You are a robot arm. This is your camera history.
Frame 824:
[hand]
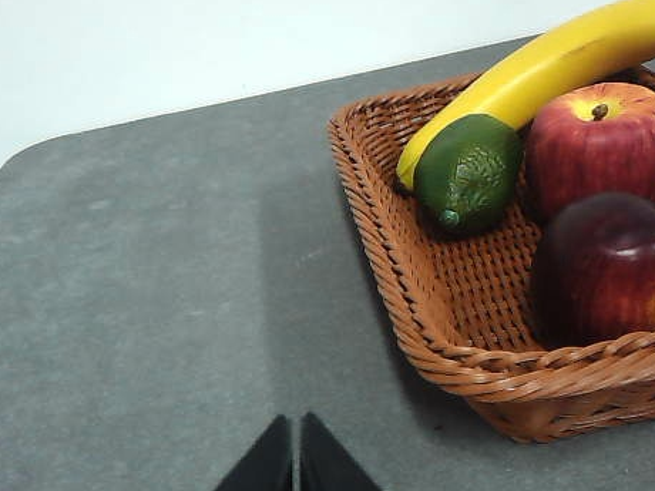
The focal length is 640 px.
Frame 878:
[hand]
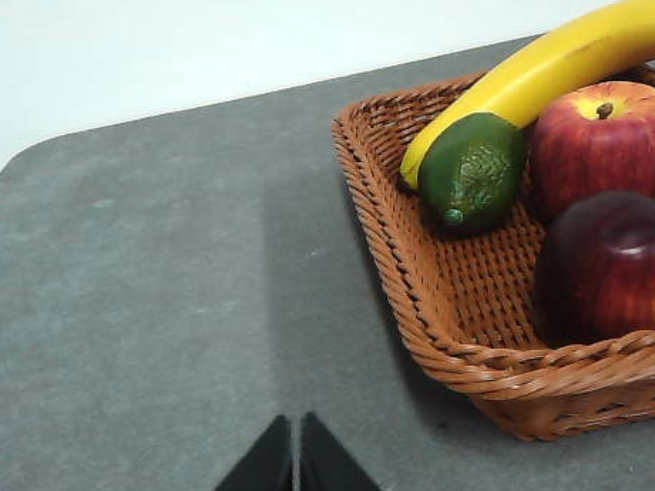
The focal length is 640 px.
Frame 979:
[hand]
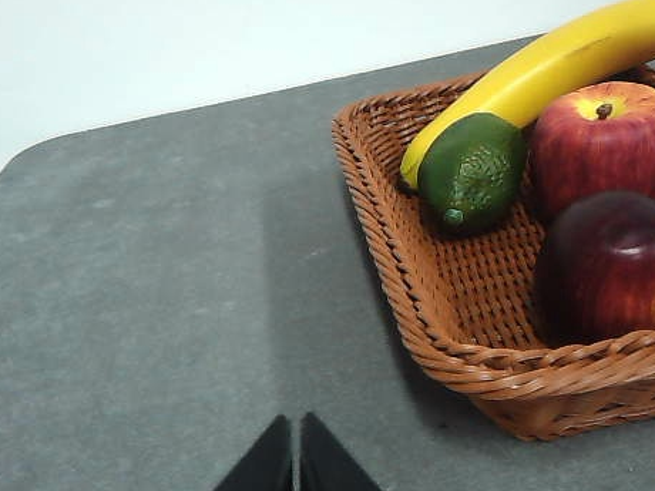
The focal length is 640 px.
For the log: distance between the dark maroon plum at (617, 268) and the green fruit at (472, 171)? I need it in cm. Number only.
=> 11.5
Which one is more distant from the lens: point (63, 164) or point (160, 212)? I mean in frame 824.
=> point (63, 164)
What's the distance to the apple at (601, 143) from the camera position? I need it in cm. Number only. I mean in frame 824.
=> 31.5
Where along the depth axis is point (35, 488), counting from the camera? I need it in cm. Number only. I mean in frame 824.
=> 27.3
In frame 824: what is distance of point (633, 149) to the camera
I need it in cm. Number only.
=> 31.4
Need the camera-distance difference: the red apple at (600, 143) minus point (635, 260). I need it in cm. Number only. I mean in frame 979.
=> 7.0
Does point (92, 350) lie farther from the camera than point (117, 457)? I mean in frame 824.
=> yes
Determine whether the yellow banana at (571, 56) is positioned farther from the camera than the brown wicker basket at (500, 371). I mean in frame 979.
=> yes
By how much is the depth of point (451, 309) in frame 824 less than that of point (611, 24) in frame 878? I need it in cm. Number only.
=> 6.7
